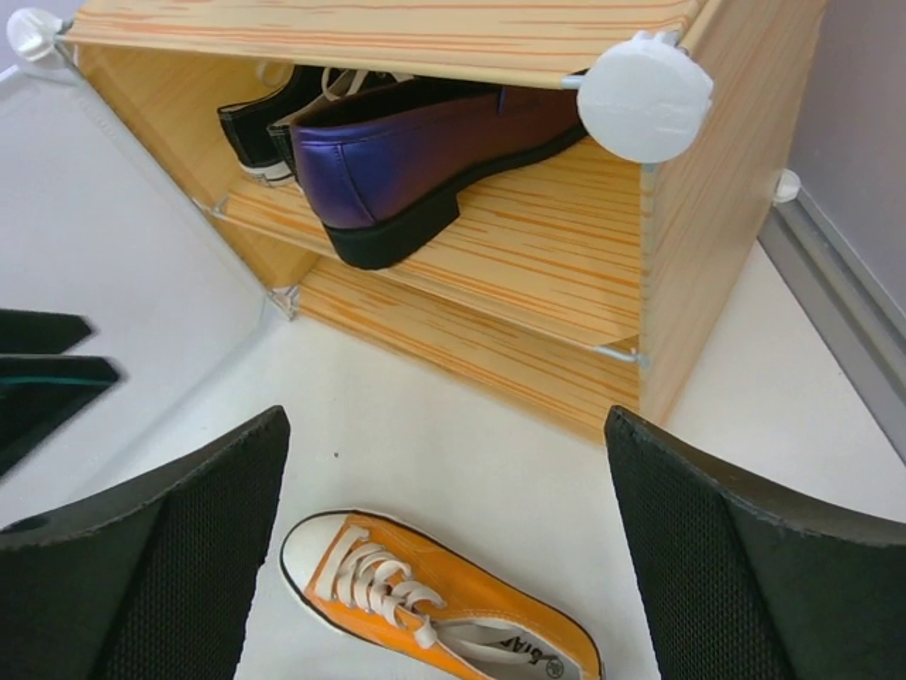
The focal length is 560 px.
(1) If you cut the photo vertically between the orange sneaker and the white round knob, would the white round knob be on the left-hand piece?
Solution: No.
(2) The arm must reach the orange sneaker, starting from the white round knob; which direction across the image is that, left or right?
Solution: Left.
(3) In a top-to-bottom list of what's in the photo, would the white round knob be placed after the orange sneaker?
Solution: No.
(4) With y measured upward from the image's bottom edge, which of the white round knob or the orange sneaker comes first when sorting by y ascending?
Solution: The orange sneaker.
